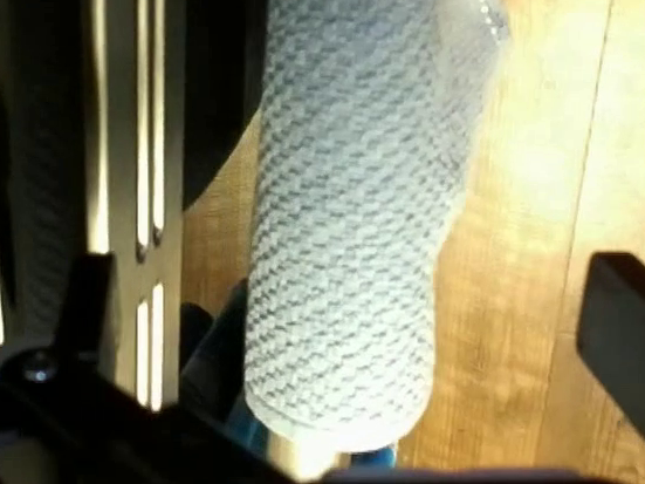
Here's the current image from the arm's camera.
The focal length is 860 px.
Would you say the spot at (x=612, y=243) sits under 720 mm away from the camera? no
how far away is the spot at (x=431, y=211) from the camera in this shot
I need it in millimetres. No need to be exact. About 219 mm from the camera.
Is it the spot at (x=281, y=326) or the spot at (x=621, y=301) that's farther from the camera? I think the spot at (x=281, y=326).
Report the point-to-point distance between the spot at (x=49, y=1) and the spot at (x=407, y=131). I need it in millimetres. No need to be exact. Just about 86 mm.
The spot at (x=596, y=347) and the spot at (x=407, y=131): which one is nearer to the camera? The spot at (x=596, y=347) sits closer.
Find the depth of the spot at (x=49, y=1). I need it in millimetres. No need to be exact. Roughly 163 mm.
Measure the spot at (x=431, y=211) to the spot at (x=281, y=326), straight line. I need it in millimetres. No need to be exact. Somewhere around 48 mm.
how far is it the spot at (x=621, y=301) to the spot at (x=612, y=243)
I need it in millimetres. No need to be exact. Best guess: 971 mm.
